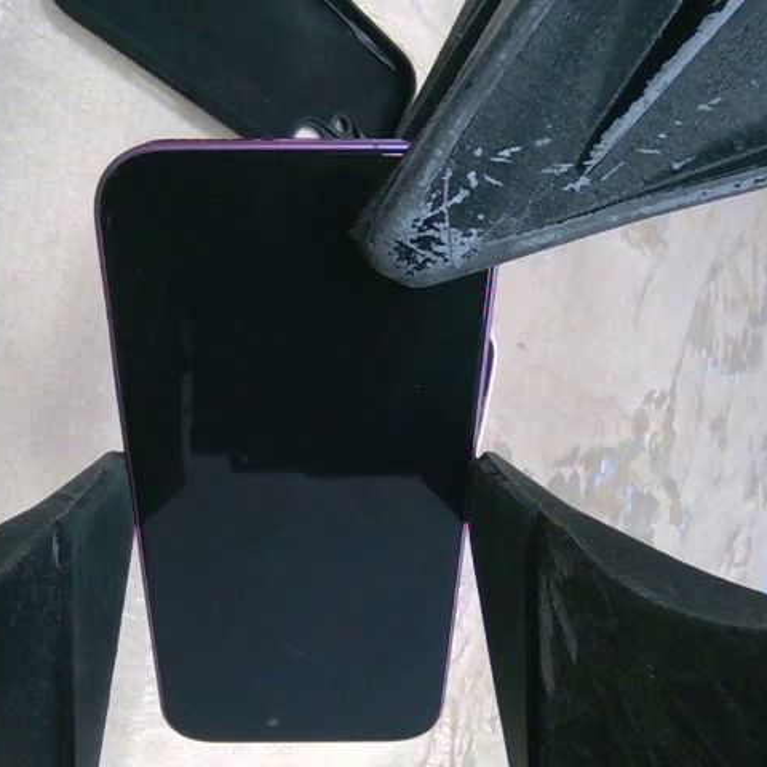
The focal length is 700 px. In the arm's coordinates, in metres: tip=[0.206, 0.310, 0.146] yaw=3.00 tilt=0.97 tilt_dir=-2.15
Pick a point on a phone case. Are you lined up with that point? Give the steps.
Phone case: pixel (286, 64)
Going straight down, the gripper lands at: (304, 465)
Error right in the image: about 0.069 m (measured in the arm's xy plane; from this camera angle, the point appears left of the landing spot)
Error up in the image: about 0.144 m
Image right, in the arm's axes = (cos(yaw), sin(yaw)) = (cos(3.00), sin(3.00)) = (-0.990, 0.141)
Image up, in the arm's axes = (-sin(yaw), cos(yaw)) = (-0.141, -0.990)
Move = error right * image right + error up * image up = 0.069 * (-0.990, 0.141) + 0.144 * (-0.141, -0.990) = (-0.089, -0.133) m
New position = tip + move = (0.206, 0.310) + (-0.089, -0.133) = (0.117, 0.177) m
Length of the move = sqrt((-0.089)^2 + (-0.133)^2) = 0.160 m
Lined up (within 0.02 m)? 0.160 >= 0.02, so no
